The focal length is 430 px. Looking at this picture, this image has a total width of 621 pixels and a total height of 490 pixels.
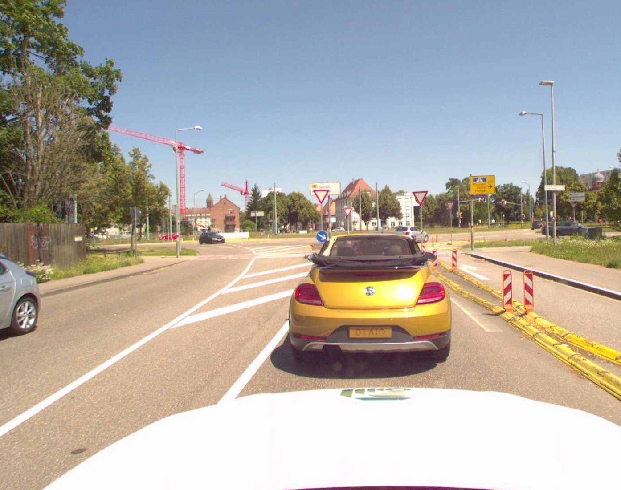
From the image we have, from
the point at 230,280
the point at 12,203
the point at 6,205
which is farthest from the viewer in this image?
the point at 6,205

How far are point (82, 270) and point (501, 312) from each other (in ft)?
54.8

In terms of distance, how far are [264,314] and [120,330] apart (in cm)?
227

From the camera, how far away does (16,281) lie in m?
7.68

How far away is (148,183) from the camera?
1556 inches

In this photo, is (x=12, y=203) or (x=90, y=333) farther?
(x=12, y=203)

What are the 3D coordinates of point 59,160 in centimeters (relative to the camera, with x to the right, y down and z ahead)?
(-980, -336, 1870)

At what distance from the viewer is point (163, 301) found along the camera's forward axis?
10.5 meters

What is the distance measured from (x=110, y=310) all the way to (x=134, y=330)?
2740 mm

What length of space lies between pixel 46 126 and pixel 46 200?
113 inches

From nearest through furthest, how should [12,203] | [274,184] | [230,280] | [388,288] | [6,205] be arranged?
[388,288]
[230,280]
[12,203]
[6,205]
[274,184]

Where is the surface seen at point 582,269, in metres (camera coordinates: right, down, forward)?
(8.06, 0.73, 11.76)

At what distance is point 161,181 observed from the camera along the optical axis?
37.8 m

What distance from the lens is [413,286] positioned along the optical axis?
4478 millimetres

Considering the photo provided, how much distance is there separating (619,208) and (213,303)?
22.4m

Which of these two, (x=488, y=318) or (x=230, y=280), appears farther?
(x=230, y=280)

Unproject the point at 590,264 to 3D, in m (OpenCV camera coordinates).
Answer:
(9.13, 0.63, 12.93)

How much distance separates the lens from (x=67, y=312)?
32.1 ft

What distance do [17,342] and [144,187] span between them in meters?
32.1

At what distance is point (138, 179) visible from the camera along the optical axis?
3683cm

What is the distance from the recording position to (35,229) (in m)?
17.1

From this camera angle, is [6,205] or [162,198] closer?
[6,205]

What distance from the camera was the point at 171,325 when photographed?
7643mm
